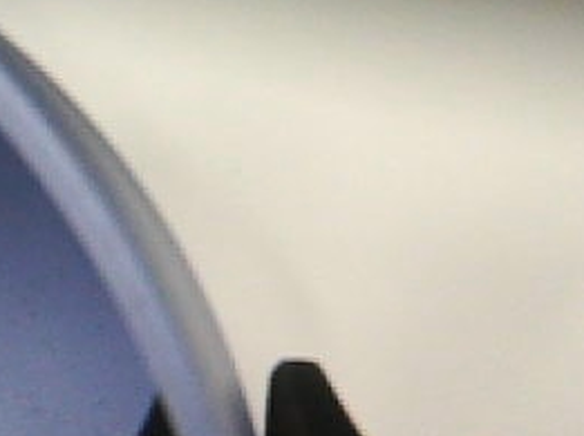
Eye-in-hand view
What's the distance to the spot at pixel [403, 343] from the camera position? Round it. 0.37 m or so.
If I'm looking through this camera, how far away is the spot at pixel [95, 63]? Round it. Approximately 0.38 m.
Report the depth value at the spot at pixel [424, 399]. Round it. Depth: 0.37 m.
